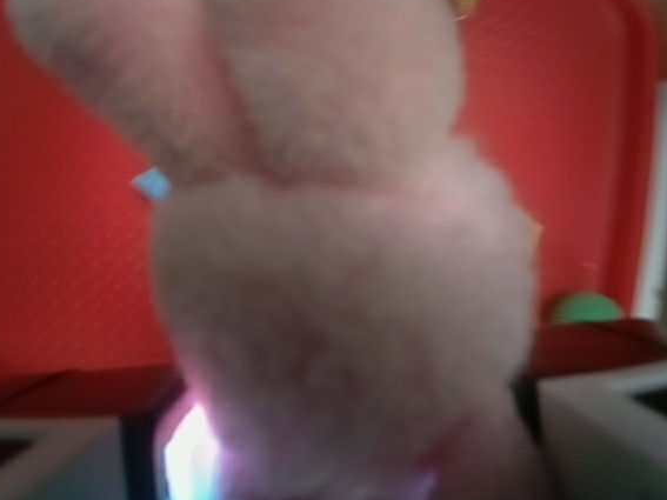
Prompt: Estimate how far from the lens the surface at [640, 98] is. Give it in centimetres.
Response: 22.9 cm.

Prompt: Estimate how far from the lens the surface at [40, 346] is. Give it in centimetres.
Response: 19.6 cm.

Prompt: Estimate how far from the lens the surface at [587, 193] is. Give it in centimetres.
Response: 23.5 cm.

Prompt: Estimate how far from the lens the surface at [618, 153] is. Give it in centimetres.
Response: 23.6 cm.

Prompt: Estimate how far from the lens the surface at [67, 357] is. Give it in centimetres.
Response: 19.9 cm.

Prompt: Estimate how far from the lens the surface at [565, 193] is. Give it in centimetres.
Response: 23.2 cm.

